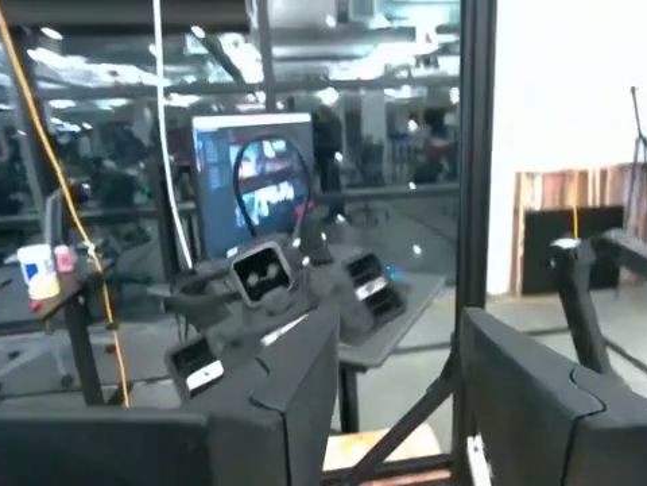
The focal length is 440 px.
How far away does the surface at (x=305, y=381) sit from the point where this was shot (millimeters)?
approx. 69 mm
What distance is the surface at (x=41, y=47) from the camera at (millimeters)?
approx. 2870 mm
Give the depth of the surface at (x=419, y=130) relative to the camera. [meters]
approx. 3.054 m
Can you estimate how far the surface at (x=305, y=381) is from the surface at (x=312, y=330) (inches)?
approx. 0.8 in
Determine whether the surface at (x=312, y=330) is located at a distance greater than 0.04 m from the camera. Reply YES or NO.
YES
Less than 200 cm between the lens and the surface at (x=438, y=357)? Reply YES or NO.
NO
